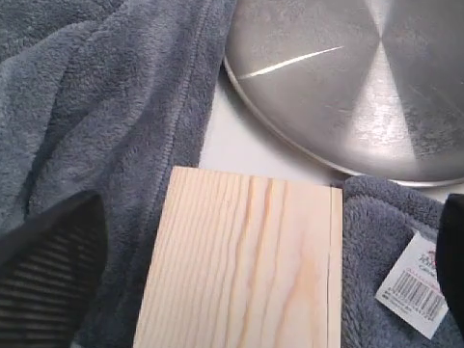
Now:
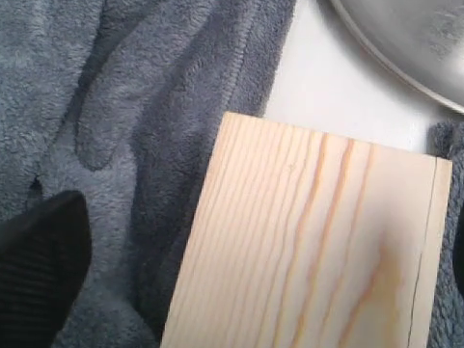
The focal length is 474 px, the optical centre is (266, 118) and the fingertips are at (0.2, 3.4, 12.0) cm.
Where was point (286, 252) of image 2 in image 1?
[230, 265]
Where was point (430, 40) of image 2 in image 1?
[318, 124]
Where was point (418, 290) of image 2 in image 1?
[329, 283]
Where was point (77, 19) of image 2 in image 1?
[34, 113]
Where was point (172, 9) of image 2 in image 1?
[114, 104]
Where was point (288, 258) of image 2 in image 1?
[232, 270]
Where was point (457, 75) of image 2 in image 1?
[341, 148]
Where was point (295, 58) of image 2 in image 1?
[216, 142]
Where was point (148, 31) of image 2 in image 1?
[93, 122]
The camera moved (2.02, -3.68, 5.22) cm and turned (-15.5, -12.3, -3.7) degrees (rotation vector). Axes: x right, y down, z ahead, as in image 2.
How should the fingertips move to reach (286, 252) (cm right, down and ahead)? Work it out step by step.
Same point in image 1: (230, 265)
Lens distortion: small
With the camera's turn undone = (230, 265) rotated by (15.5, 12.3, 3.7) degrees = (327, 133)
Disparity in y = 133 − 252 = -119 px
Pixels from centre = 133 − 118 = 15 px
Depth = (focal length × move down − pixels from centre × move ahead) ÷ disparity = (474 × (-3.68) − 15 × 5.22) ÷ (-119) = (-1744.32 − 78.3) ÷ (-119) = -1822.62 ÷ (-119) = 15.3 cm
Right of the camera = (x − centre x) × depth ÷ focal length = (286 − 266) × 15.3 ÷ 474 = 0.6 cm
Down from the camera = (y − centre y) × depth ÷ focal length = (252 − 118) × 15.3 ÷ 474 = 4.3 cm
From the fingertips = (right, down, depth) − fingertips = (0.6, 4.3, 15.3) − (0.2, 3.4, 12.0) = (0.4, 0.9, 3.3) cm
Between the fingers? no
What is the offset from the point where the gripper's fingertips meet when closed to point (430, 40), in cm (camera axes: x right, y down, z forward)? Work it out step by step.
Same point in image 1: (318, 124)
Lens distortion: small
With the camera's turn undone = (318, 124) rotated by (15.5, 12.3, 3.7) degrees = (433, -3)
Disparity in y = -3 − 40 = -43 px
Pixels from centre = -3 − 118 = -121 px
Depth = (focal length × move down − pixels from centre × move ahead) ÷ disparity = (474 × (-3.68) − (-121) × 5.22) ÷ (-43) = (-1744.32 − (-631.62)) ÷ (-43) = -1112.7 ÷ (-43) = 25.9 cm
Right of the camera = (x − centre x) × depth ÷ focal length = (430 − 266) × 25.9 ÷ 474 = 9.0 cm
Down from the camera = (y − centre y) × depth ÷ focal length = (40 − 118) × 25.9 ÷ 474 = -4.3 cm
From the fingertips = (right, down, depth) − fingertips = (9.0, -4.3, 25.9) − (0.2, 3.4, 12.0) = (8.8, -7.7, 13.9) cm
Between the fingers? no
